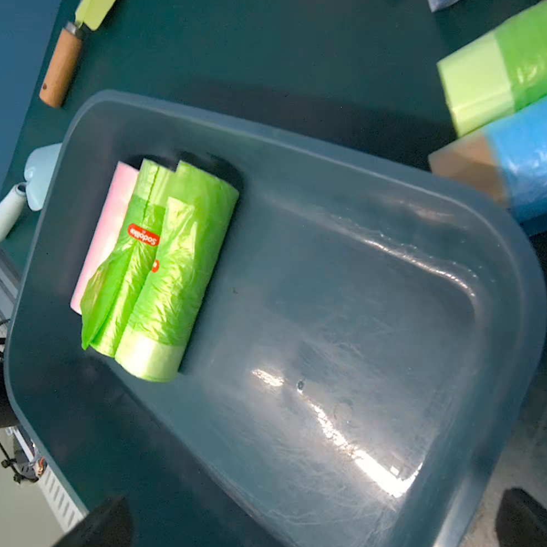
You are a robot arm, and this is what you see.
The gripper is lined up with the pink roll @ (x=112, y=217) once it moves 16.2 centimeters to the left and 1.5 centimeters up.
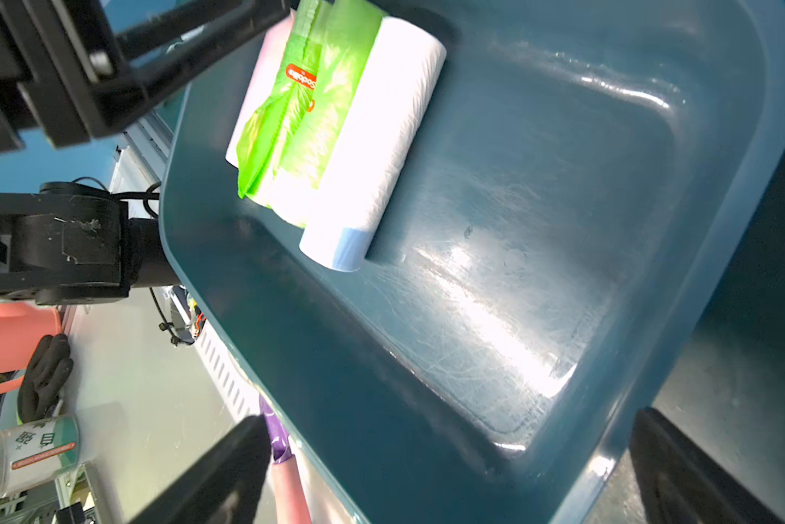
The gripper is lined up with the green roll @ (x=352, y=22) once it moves 5.8 centimeters to the left and 9.6 centimeters up.
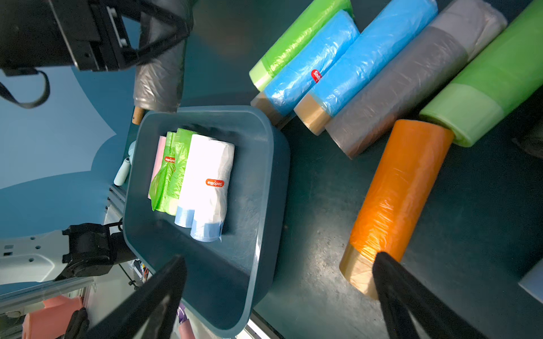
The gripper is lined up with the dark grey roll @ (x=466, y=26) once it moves 14.9 centimeters to the right and 11.0 centimeters up.
